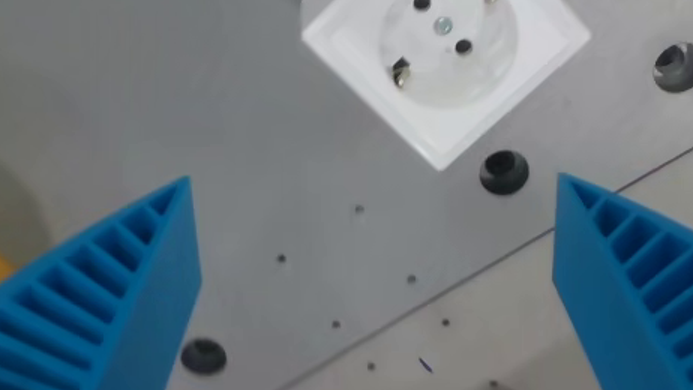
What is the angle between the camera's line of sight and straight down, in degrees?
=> 25°.
